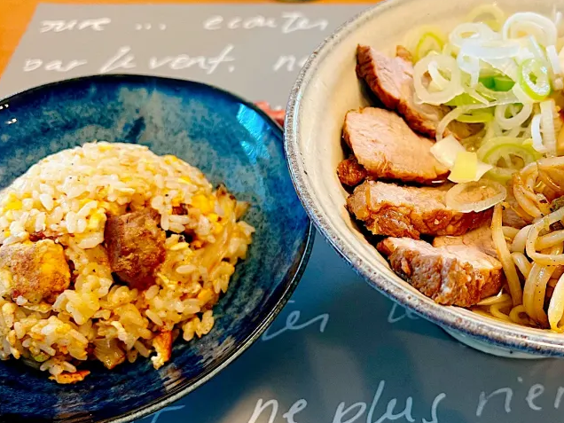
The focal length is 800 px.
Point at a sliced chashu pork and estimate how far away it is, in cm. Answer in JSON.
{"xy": [410, 210], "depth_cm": 32.5}
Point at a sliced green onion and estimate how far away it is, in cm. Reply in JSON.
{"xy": [506, 148], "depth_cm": 35.8}
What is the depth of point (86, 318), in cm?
31.5
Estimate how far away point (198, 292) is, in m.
0.333
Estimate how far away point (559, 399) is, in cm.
33.2
